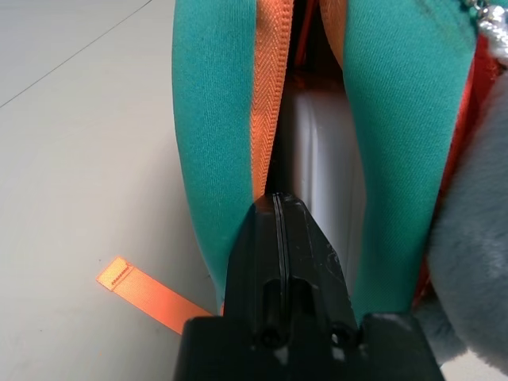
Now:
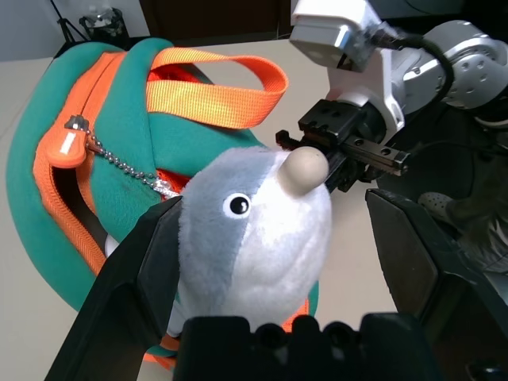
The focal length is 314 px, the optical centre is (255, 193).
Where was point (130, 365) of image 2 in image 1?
on the gripper
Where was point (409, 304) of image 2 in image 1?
on the gripper
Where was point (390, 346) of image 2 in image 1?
on the gripper
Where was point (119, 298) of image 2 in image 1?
on the gripper
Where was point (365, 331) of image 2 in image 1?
on the gripper
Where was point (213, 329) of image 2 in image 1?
on the gripper
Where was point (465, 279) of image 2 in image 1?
on the gripper
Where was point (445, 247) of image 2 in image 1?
on the gripper
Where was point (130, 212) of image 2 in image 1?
[421, 69]
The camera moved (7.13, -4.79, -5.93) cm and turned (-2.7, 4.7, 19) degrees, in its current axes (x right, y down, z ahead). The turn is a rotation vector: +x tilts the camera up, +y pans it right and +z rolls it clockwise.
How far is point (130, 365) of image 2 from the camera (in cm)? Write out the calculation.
Match in image 1: it moves with the camera, so can't triangulate
Depth by eye ~ 7.6 cm
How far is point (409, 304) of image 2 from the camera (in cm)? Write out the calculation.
Match in image 1: it moves with the camera, so can't triangulate
Depth by eye ~ 8.8 cm
